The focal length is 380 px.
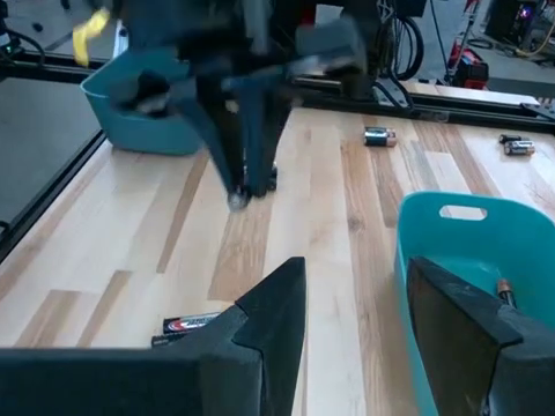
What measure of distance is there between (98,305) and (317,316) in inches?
7.25

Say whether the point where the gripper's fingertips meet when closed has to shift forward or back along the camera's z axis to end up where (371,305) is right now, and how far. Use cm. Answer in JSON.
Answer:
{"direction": "forward", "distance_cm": 23.1}

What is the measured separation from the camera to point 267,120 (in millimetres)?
260

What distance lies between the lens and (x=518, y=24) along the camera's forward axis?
12.785 ft

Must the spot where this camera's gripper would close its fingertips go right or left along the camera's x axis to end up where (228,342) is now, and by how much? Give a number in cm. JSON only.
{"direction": "left", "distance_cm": 3.0}

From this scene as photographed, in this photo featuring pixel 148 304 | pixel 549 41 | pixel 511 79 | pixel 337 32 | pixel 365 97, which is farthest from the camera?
pixel 549 41

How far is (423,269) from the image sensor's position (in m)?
0.09

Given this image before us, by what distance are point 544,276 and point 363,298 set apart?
0.17m

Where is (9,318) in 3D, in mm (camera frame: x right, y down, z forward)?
(-209, 87, 317)

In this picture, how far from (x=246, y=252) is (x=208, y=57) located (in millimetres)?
195

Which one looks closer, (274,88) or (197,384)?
(197,384)

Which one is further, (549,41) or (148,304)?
(549,41)

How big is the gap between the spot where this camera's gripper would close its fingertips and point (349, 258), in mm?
281

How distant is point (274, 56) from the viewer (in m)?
0.25

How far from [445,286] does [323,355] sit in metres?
0.24

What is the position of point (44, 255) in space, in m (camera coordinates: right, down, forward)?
(-0.213, 0.044, 0.368)

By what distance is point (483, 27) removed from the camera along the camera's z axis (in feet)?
13.59

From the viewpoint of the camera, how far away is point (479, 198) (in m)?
0.34

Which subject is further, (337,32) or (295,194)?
(295,194)

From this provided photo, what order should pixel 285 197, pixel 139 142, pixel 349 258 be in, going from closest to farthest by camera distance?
pixel 349 258 < pixel 285 197 < pixel 139 142

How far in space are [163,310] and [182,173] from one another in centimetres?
20.0

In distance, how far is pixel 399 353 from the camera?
0.30 meters

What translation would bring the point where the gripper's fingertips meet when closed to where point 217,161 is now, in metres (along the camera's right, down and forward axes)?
(-0.063, -0.051, 0.159)

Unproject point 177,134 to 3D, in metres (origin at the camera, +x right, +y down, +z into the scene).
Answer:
(-0.122, -0.091, 0.479)

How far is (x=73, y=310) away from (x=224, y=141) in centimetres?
19.4

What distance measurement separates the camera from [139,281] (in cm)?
35.0

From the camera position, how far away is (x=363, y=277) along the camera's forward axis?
0.36m
